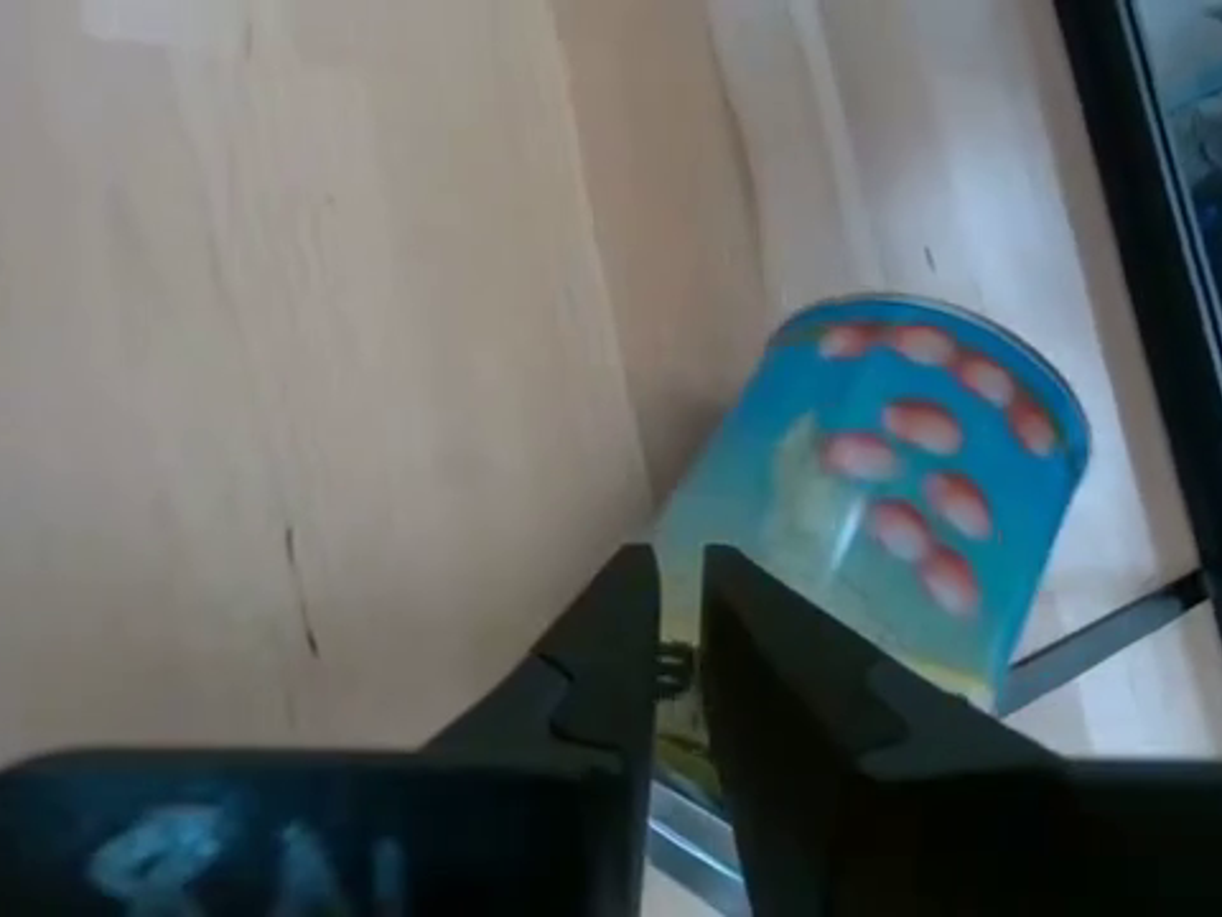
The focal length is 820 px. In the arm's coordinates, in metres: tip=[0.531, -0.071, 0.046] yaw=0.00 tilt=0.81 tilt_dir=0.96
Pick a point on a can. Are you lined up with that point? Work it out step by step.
Can: pixel (887, 472)
Spot straight below the gripper: (508, 617)
Error right in the image: about 0.034 m
Error up in the image: about 0.018 m
Image right, in the arm's axes = (cos(yaw), sin(yaw)) = (cos(0.00), sin(0.00)) = (1.000, 0.000)
Image up, in the arm's axes = (-sin(yaw), cos(yaw)) = (0.000, 1.000)
Move = error right * image right + error up * image up = 0.034 * (1.000, 0.000) + 0.018 * (0.000, 1.000) = (0.034, 0.018) m
Goal = tip + move = (0.531, -0.071) + (0.034, 0.018) = (0.565, -0.053) m
Distance to move = sqrt(0.034^2 + 0.018^2) = 0.038 m
Lined up (within 0.02 m)? 0.038 >= 0.02, so no
